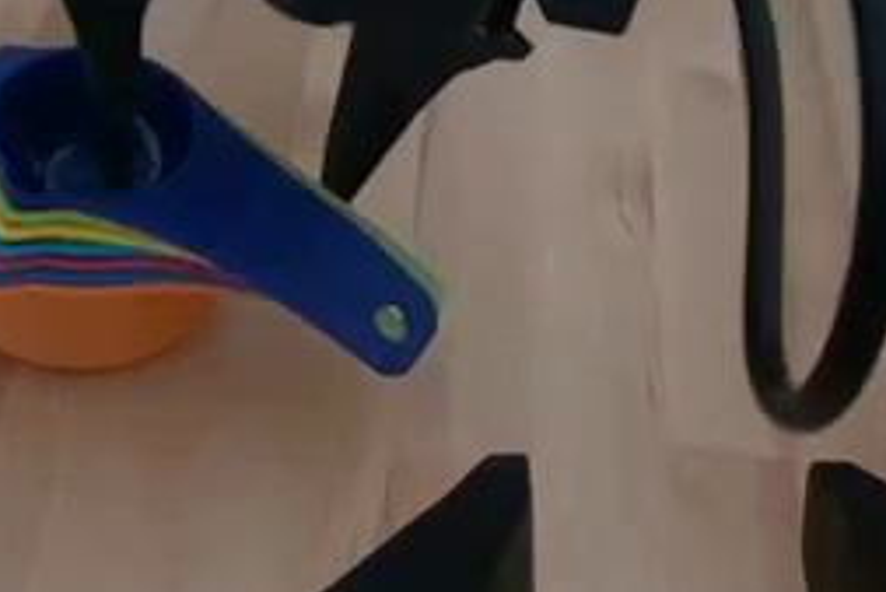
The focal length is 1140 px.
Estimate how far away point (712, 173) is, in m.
0.466
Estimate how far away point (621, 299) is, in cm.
41.3
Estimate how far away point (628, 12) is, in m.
0.305
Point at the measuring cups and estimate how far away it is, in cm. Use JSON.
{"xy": [89, 211], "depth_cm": 28.1}
